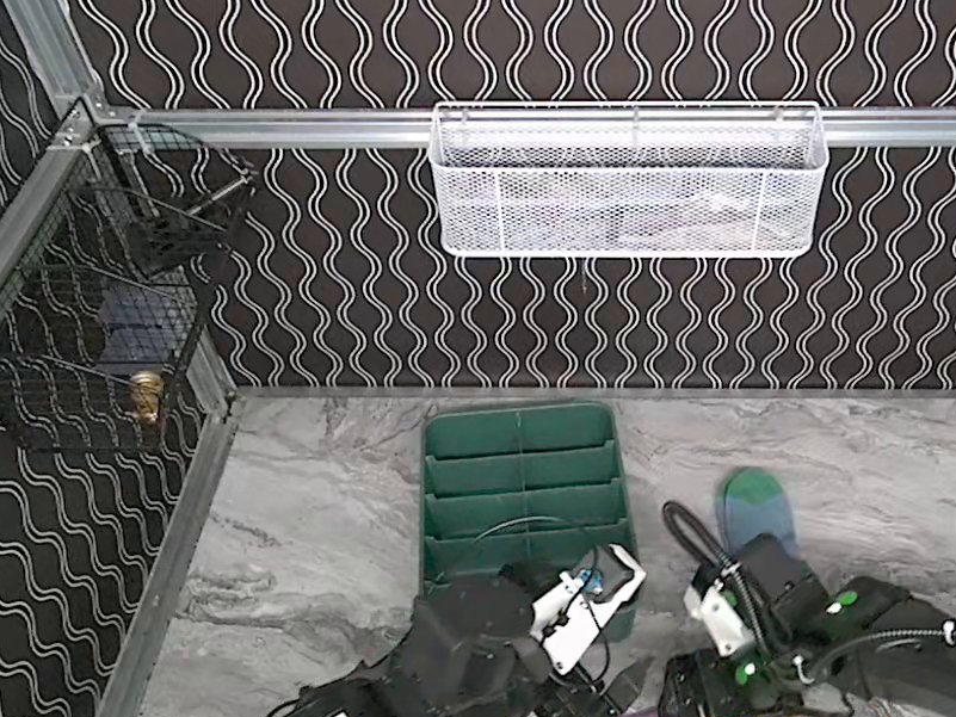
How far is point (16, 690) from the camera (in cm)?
85.5
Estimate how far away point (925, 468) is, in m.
1.150
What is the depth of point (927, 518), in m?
1.101
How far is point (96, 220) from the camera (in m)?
0.998
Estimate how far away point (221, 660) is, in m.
0.985
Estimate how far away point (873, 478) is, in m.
1.143
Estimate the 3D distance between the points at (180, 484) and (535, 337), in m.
0.512
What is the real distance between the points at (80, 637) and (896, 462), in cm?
98.8
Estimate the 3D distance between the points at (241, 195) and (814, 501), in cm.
74.5
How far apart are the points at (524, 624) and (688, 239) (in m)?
0.528
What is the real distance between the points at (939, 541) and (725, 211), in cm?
47.4
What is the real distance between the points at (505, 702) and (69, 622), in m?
0.592
